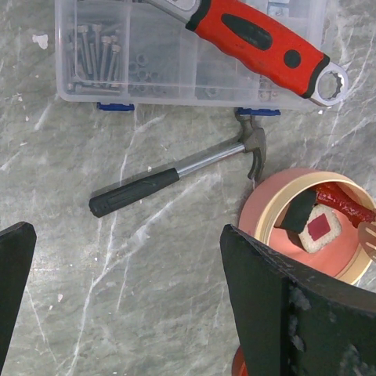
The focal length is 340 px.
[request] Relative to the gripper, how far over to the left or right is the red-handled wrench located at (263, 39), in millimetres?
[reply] right by 91 millimetres
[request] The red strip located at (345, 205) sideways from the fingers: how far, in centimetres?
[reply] right by 18.8 centimetres
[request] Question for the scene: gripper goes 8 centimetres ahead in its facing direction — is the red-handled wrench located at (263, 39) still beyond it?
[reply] yes
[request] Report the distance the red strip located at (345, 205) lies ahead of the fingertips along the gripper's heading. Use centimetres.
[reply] approx. 9.8 centimetres
